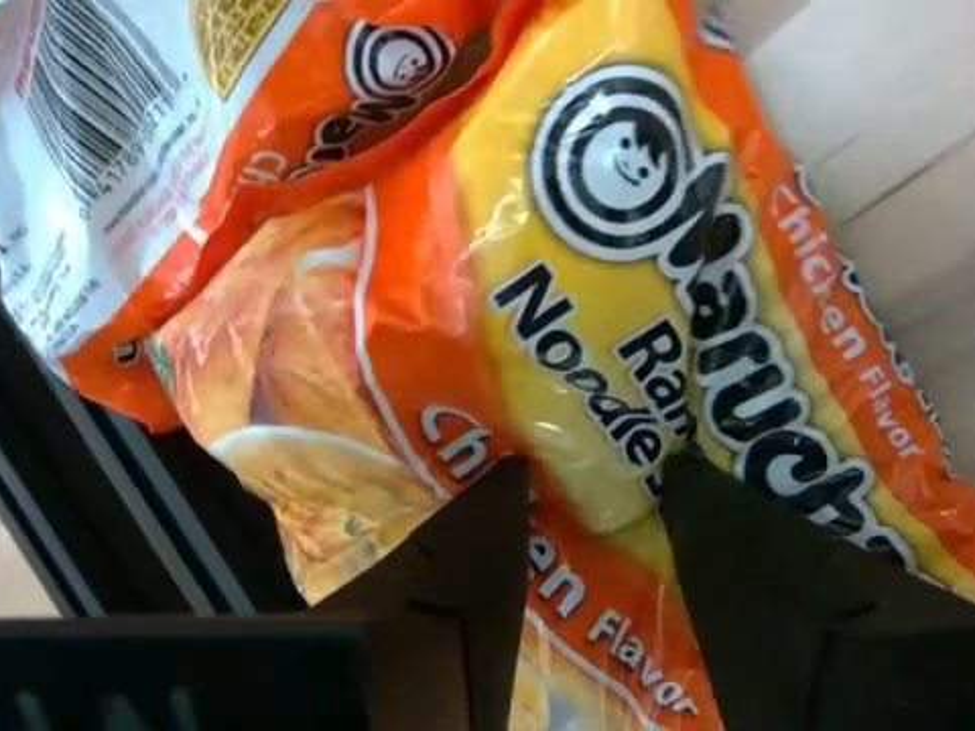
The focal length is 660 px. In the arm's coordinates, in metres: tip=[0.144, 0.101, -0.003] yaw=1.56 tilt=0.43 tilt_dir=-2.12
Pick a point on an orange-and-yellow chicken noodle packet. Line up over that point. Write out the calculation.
Orange-and-yellow chicken noodle packet: at (697, 348)
Going straight down, the gripper lands at: (601, 485)
Error right in the picture ≈ 0.017 m
Error up in the picture ≈ 0.024 m
Picture right, in the arm's axes = (cos(yaw), sin(yaw)) = (cos(1.56), sin(1.56)) = (0.011, 1.000)
Picture up, in the arm's axes = (-sin(yaw), cos(yaw)) = (-1.000, 0.011)
Move = error right · picture right + error up · picture up = 0.017 · (0.011, 1.000) + 0.024 · (-1.000, 0.011) = (-0.024, 0.017) m
New position = tip + move = (0.144, 0.101) + (-0.024, 0.017) = (0.120, 0.118) m
Length of the move = √((-0.024)² + 0.017²) = 0.029 m
Already lined up (within 0.02 m)? 0.029 ≥ 0.02, so no
